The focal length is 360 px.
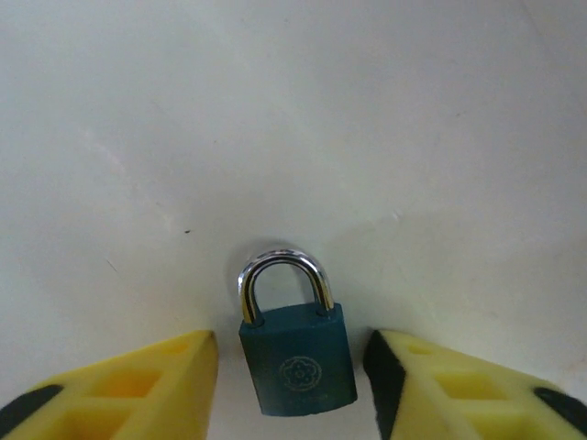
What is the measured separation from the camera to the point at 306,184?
0.080m

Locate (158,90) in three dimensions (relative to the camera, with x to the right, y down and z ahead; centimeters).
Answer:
(-2.8, -2.7, 7.6)

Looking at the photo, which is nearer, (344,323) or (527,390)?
(527,390)

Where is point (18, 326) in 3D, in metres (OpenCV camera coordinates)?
(-0.073, 0.029, 0.096)

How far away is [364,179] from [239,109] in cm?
3.1

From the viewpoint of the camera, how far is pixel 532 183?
77 millimetres

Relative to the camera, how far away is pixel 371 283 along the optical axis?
0.087 m

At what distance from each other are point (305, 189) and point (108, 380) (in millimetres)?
56

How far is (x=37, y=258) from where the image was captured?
89 millimetres

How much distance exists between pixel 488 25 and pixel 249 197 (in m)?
0.059

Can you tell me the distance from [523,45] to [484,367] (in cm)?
6.4

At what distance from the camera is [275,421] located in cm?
10.1

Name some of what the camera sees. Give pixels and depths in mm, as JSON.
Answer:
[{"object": "small padlock", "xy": [298, 371], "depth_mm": 84}]

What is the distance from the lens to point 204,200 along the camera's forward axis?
3.24 inches

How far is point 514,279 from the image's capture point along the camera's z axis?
8.4cm

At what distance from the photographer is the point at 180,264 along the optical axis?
0.288ft
